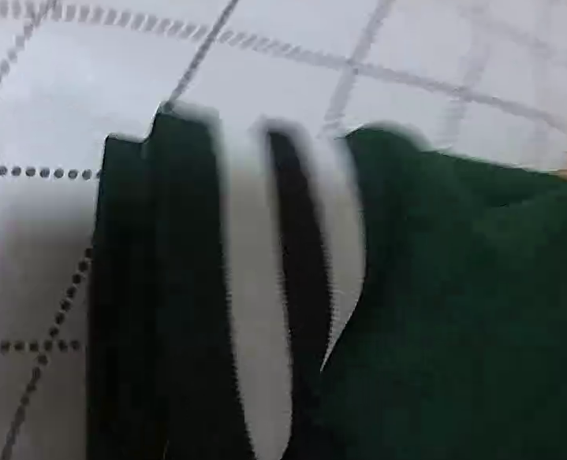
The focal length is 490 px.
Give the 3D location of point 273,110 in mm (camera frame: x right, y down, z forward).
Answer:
(-3, -43, 171)

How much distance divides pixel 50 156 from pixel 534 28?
0.256m

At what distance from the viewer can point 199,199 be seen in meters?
0.112

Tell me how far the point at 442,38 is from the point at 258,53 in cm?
9.3

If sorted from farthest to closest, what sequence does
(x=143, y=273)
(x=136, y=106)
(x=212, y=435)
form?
(x=136, y=106) → (x=143, y=273) → (x=212, y=435)

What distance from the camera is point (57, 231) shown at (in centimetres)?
14.1

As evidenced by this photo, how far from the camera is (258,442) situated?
0.094m

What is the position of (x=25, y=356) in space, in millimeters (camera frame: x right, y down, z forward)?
(-81, 39, 134)

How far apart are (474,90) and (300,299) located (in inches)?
6.14

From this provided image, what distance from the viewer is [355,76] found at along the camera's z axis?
0.186 meters

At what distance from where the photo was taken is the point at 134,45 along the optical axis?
15.3 cm

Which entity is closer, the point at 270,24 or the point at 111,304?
the point at 111,304

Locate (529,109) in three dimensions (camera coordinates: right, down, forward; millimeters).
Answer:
(128, -64, 225)

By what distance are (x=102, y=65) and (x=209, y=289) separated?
93 millimetres

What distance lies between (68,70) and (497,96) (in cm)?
19.0

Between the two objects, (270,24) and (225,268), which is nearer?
(225,268)

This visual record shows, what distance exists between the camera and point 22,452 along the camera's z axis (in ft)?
0.432

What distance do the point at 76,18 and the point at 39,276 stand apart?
0.292 ft

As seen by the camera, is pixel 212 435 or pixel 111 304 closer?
pixel 212 435

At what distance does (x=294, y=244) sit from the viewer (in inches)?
4.40

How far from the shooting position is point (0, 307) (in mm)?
132

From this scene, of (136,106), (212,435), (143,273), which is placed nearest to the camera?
(212,435)

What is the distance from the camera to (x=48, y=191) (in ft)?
0.462
